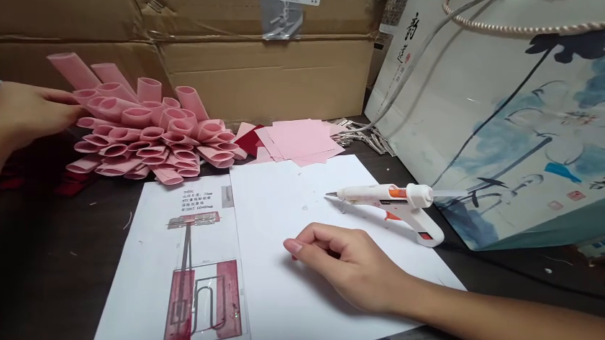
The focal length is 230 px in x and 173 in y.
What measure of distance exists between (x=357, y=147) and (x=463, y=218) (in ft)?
0.710

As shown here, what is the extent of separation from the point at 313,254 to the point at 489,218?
0.633 feet

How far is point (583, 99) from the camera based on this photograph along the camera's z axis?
16.8 cm

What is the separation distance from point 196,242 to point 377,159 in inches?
12.29

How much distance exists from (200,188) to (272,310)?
215 millimetres

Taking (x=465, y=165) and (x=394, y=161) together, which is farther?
(x=394, y=161)

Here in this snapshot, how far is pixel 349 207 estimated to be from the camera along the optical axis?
30.1cm

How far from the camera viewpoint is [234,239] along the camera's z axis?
0.255 m

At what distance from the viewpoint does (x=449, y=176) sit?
0.289 m

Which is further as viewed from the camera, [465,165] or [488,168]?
[465,165]

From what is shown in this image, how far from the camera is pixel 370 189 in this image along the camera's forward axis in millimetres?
250

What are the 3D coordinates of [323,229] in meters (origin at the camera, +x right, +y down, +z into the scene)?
(0.018, 0.071, 0.202)

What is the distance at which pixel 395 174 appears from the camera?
366 mm

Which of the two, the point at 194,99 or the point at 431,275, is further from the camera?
the point at 194,99

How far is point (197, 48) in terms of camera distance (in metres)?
0.320

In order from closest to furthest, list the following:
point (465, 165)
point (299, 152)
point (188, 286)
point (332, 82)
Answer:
point (188, 286) < point (465, 165) < point (299, 152) < point (332, 82)

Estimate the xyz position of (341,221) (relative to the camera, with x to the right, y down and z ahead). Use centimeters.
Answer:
(4.9, 8.6, 28.4)

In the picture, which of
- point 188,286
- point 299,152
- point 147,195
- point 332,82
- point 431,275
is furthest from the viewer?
point 332,82

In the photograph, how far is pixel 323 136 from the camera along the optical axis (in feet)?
1.329

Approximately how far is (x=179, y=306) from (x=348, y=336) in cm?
15.3

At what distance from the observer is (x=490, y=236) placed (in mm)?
235

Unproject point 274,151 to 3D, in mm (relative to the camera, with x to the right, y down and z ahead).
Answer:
(-46, -41, 380)

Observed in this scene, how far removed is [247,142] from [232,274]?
26.3 cm
